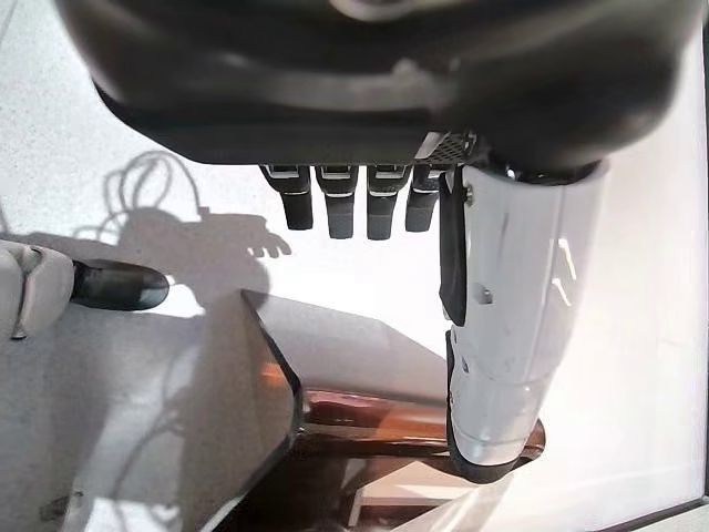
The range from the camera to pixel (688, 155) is 130.5 centimetres.
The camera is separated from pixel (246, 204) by 58.3 centimetres.
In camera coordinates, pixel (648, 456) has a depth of 111.9 centimetres.
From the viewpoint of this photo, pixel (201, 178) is 55.1 centimetres away.
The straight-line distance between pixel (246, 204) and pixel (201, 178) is 7.5 centimetres.
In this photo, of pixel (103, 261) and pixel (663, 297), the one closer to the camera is pixel (103, 261).
